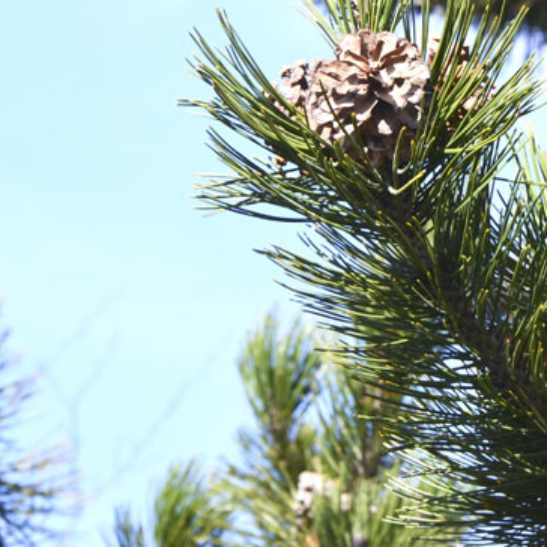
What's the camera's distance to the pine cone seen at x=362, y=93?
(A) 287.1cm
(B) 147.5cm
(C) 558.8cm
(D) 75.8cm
D
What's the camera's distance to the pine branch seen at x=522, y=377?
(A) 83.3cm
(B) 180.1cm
A
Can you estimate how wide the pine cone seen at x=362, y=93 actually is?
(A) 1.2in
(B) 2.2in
B
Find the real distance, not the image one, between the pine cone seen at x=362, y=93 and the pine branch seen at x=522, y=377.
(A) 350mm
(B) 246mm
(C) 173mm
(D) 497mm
C
